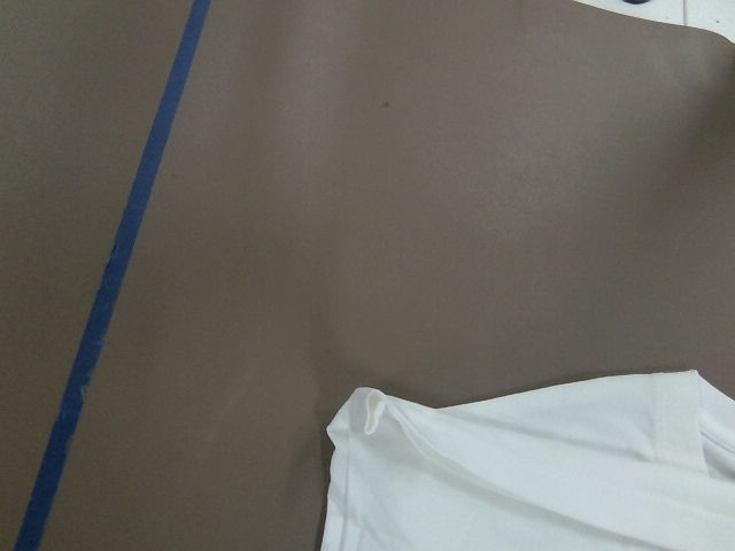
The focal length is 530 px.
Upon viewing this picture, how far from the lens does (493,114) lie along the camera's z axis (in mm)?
332

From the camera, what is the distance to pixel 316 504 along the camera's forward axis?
25.4 cm

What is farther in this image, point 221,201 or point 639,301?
point 639,301

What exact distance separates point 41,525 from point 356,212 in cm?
21.0

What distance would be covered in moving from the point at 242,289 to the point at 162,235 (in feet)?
0.17

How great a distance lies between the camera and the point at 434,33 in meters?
0.34

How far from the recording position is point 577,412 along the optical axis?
0.28 metres

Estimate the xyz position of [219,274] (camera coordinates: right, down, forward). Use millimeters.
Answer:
(-77, -2, 277)

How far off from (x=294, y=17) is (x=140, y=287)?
0.19 m

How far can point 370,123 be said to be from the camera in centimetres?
31.6

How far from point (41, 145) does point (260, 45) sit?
0.13 metres

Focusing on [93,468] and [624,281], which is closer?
[93,468]

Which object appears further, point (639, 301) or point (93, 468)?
point (639, 301)

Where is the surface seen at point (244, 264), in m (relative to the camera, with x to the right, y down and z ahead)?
(-0.065, -0.007, 0.281)

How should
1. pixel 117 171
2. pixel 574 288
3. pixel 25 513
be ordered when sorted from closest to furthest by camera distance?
pixel 25 513 < pixel 117 171 < pixel 574 288

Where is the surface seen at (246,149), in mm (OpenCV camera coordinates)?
(-68, -72, 299)

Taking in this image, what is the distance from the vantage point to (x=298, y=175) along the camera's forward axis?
30.0 cm

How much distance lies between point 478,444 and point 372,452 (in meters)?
0.05

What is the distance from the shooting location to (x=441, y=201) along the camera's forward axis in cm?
30.9

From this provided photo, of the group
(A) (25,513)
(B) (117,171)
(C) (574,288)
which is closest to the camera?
(A) (25,513)

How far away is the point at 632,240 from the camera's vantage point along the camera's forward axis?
0.32 m

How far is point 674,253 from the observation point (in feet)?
1.06

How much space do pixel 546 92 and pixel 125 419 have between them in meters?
0.31
